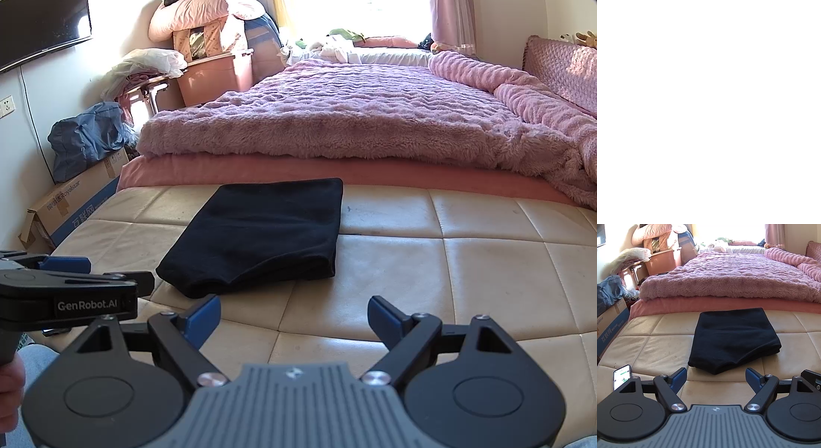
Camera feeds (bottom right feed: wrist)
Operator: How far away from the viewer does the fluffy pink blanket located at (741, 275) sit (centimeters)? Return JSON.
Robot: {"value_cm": 53.1}
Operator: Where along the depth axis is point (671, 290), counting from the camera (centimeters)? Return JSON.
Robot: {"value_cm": 55.6}
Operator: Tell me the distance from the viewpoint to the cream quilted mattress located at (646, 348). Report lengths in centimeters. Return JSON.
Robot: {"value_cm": 39.1}
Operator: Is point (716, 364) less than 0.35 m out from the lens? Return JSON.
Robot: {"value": true}
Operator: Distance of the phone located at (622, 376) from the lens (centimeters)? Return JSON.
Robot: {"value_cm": 29.8}
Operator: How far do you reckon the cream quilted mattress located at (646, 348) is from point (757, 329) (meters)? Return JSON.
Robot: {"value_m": 0.354}
